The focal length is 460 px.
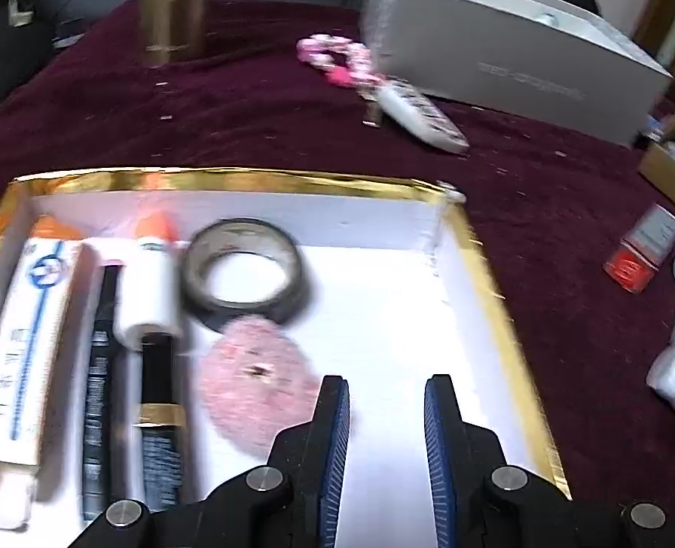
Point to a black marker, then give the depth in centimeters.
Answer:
(101, 391), 15.6 centimeters

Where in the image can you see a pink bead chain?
(338, 56)

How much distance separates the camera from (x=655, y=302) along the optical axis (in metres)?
0.263

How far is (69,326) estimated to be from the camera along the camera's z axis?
0.184m

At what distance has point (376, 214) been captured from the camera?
23.7 centimetres

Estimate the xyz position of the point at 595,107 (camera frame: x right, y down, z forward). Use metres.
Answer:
(0.245, -0.162, 0.373)

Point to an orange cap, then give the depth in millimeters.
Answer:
(154, 228), 205 millimeters

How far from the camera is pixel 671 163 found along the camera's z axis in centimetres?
34.2

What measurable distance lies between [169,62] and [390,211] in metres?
0.260

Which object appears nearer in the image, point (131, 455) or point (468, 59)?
point (131, 455)

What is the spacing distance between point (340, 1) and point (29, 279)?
4.041 feet

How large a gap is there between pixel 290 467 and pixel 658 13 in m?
1.826

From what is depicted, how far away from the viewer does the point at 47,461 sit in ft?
0.474

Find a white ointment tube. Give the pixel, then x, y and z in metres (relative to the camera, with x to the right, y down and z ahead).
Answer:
(25, 338), at (-0.130, 0.026, 0.159)

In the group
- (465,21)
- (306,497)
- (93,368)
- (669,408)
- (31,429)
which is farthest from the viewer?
(465,21)

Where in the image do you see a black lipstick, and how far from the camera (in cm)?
(161, 413), 15.3 cm

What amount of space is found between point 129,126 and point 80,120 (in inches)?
1.64

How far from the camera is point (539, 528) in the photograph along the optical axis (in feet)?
0.201

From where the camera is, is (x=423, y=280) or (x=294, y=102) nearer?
(x=423, y=280)

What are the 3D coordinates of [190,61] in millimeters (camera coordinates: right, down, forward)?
(-132, -184, 359)

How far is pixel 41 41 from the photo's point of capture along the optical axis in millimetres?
940

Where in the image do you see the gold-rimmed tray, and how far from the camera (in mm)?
[485, 278], 195 mm

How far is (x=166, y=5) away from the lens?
1.058 feet
